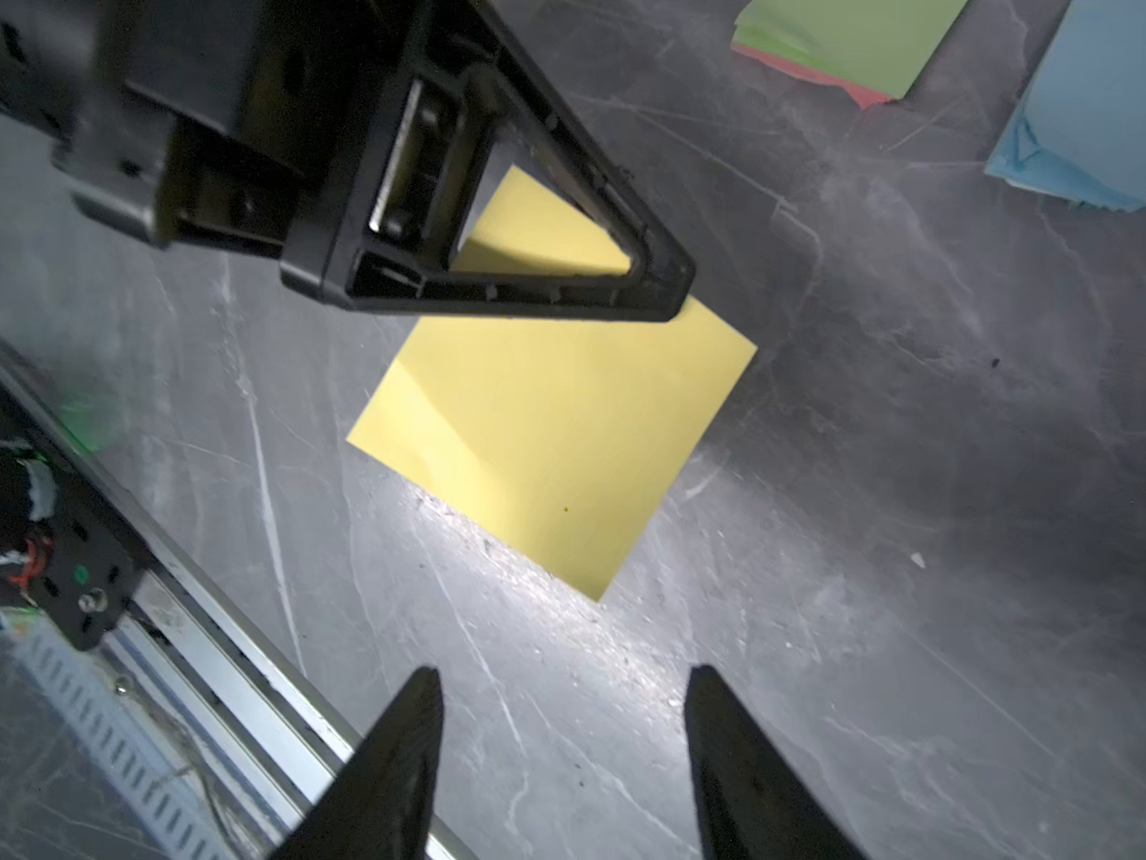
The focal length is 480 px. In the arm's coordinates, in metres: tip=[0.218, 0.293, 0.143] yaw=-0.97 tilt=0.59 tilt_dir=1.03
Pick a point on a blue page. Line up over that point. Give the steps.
Blue page: at (1097, 130)
Where the gripper would land: (627, 558)
Offset right in the image ≈ 0.171 m
Offset up in the image ≈ 0.156 m
Image right, in the arm's axes = (cos(yaw), sin(yaw)) = (cos(-0.97), sin(-0.97)) = (0.565, -0.825)
Image up, in the arm's axes = (-sin(yaw), cos(yaw)) = (0.825, 0.565)
Move = offset right × image right + offset up × image up = 0.171 × (0.565, -0.825) + 0.156 × (0.825, 0.565) = (0.225, -0.053) m
New position = tip + move = (0.218, 0.293) + (0.225, -0.053) = (0.443, 0.240) m
Length of the move = √(0.225² + (-0.053)²) = 0.231 m
Already lined up (within 0.02 m)? 0.231 ≥ 0.02, so no
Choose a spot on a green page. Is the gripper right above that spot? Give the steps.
Green page: at (868, 43)
Where the gripper would land: (627, 558)
Offset right in the image ≈ 0.099 m
Offset up in the image ≈ 0.201 m
Image right, in the arm's axes = (cos(yaw), sin(yaw)) = (cos(-0.97), sin(-0.97)) = (0.565, -0.825)
Image up, in the arm's axes = (-sin(yaw), cos(yaw)) = (0.825, 0.565)
Move = offset right × image right + offset up × image up = 0.099 × (0.565, -0.825) + 0.201 × (0.825, 0.565) = (0.222, 0.032) m
New position = tip + move = (0.218, 0.293) + (0.222, 0.032) = (0.440, 0.325) m
Length of the move = √(0.222² + 0.032²) = 0.224 m
Lined up (within 0.02 m)? 0.224 ≥ 0.02, so no
